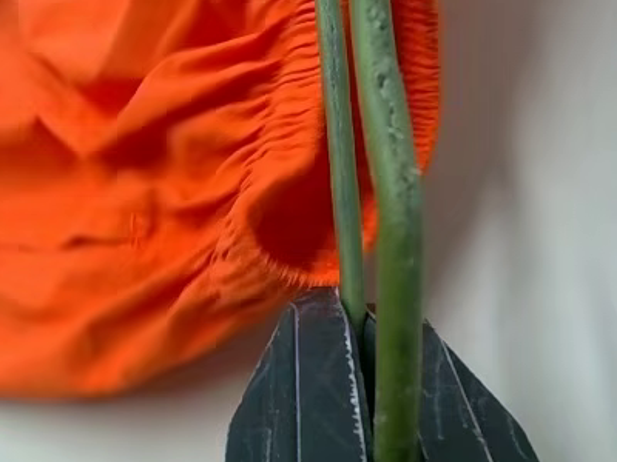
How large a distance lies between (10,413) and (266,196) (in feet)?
0.39

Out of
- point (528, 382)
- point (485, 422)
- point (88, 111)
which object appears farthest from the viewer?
point (88, 111)

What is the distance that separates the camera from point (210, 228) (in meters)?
0.17

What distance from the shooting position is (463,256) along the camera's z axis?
0.544 feet

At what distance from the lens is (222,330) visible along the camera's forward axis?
162 millimetres

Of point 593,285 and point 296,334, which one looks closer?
point 296,334

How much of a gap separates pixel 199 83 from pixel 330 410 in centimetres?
13.3

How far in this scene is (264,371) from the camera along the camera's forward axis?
2.80 inches

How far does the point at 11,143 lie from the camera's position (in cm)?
23.1

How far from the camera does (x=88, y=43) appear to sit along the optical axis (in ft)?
0.72

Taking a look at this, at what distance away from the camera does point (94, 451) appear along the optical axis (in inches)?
6.98

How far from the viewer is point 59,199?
209 millimetres

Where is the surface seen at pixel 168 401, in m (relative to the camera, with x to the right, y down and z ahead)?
(-0.041, 0.050, 0.177)

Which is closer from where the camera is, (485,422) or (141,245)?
(485,422)

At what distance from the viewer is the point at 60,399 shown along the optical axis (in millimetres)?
192

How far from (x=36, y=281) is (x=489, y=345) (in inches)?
5.50

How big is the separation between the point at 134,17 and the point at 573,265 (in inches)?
6.15

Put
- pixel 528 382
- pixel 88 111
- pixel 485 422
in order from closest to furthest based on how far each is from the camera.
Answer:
pixel 485 422, pixel 528 382, pixel 88 111

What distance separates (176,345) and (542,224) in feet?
0.34

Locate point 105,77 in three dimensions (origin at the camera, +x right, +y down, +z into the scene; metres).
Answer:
(-0.068, -0.051, 0.207)

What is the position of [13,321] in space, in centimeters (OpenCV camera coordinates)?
(-9.4, 2.9, 19.2)

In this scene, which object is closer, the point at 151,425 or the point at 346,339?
the point at 346,339

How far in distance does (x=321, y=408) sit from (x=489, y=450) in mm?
18
